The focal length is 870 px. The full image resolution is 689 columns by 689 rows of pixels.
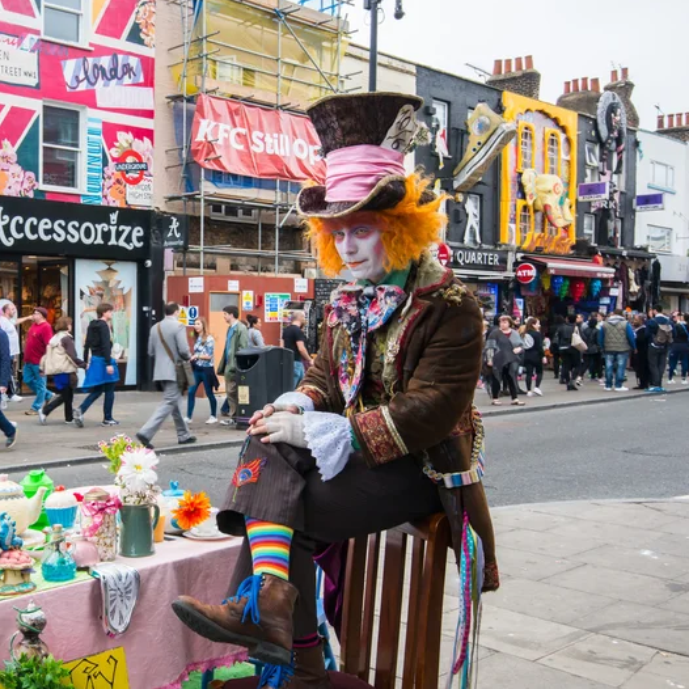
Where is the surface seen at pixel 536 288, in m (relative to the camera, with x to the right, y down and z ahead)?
(6.11, -1.77, 27.76)

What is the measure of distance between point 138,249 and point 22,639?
15506 mm

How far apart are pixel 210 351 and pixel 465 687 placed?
1078cm

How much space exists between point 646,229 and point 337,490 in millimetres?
33521

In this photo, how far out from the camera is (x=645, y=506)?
25.0 ft

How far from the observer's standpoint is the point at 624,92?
3326 cm

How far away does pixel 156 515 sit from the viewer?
3.14m

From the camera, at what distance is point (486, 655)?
413 cm

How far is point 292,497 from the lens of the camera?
2.50m

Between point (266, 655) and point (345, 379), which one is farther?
point (345, 379)

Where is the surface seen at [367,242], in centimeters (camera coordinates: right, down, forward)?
(8, -34, 287)

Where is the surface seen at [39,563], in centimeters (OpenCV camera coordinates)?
(-102, 73, 288)

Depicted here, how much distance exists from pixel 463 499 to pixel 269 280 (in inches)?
656

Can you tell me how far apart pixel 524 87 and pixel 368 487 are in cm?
2857

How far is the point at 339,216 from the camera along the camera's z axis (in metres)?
2.82

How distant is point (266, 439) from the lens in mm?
2552

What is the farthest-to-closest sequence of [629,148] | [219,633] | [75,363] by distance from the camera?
[629,148] → [75,363] → [219,633]

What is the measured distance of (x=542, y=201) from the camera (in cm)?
2824

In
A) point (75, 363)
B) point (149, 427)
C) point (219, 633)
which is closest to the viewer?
point (219, 633)

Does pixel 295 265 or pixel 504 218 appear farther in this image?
pixel 504 218

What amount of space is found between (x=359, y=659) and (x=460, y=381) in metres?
1.04

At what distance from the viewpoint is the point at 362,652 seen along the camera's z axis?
2923mm
